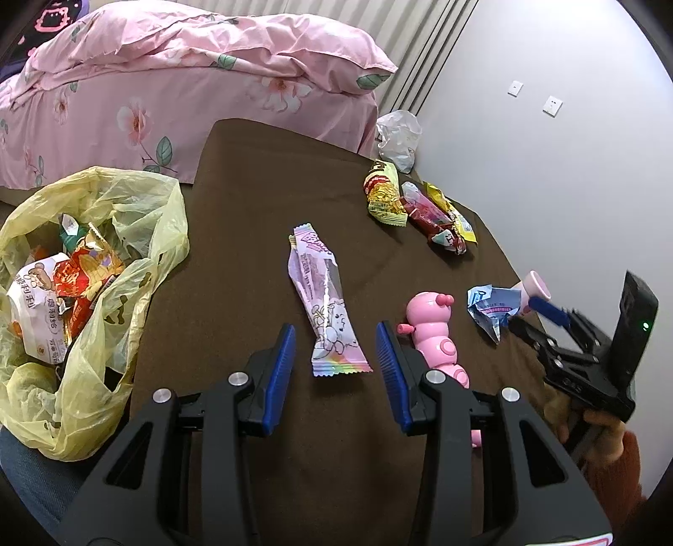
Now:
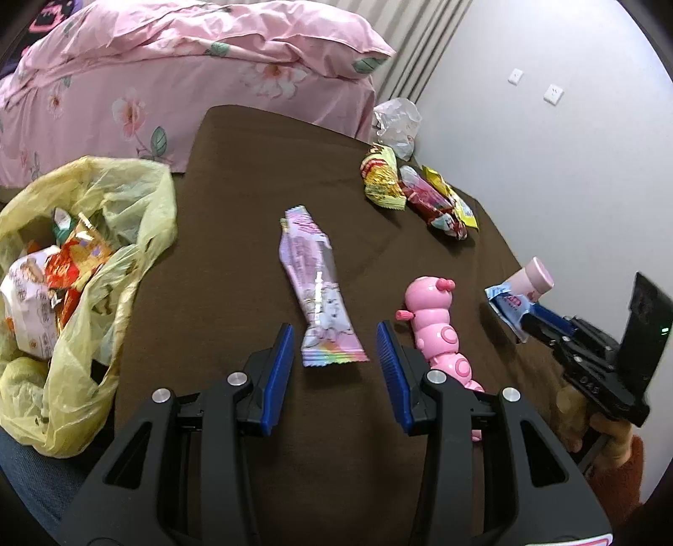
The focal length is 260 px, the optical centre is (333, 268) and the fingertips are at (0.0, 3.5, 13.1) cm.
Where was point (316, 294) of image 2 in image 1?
[324, 309]
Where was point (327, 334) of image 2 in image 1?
[334, 347]
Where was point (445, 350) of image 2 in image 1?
[444, 362]
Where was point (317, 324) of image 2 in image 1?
[325, 337]
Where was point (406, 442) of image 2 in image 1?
[404, 449]
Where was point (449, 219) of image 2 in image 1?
[448, 235]
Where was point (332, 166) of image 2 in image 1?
[336, 181]
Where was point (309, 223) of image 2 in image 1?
[316, 241]
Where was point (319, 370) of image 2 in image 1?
[326, 379]
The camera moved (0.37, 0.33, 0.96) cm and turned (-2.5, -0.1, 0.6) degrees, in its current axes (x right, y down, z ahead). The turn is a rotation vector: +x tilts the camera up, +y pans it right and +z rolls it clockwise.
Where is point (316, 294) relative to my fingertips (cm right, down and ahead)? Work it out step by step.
In image 1: (324, 309)
Lens distortion: small
Corrected for the turn = (324, 309) rotated by (2.5, 0.1, -0.6) degrees = (325, 298)
Parallax in x = 325 - 316 = 9 px, too small to triangulate
Estimated depth ≈ 13.8 cm
Right of the camera = (x - centre x) * depth / focal length = (316 - 333) * 13.8 / 260 = -0.9 cm
Down from the camera = (y - centre y) * depth / focal length = (294 - 268) * 13.8 / 260 = 1.4 cm
Offset = (right, down, depth) - fingertips = (-0.9, 1.4, 13.8) - (0.0, 3.5, 13.1) = (-0.9, -2.1, 0.7) cm
Between the fingers? maybe
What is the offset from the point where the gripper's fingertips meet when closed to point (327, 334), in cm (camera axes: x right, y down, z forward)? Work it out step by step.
In image 1: (334, 347)
Lens distortion: small
Corrected for the turn = (334, 347) rotated by (2.5, 0.1, -0.6) degrees = (335, 335)
Parallax in x = 335 - 327 = 8 px, too small to triangulate
Estimated depth ≈ 12.8 cm
Right of the camera ≈ -0.3 cm
Down from the camera ≈ 3.4 cm
Offset = (right, down, depth) - fingertips = (-0.3, 3.4, 12.8) - (0.0, 3.5, 13.1) = (-0.3, -0.1, -0.3) cm
Between the fingers? yes
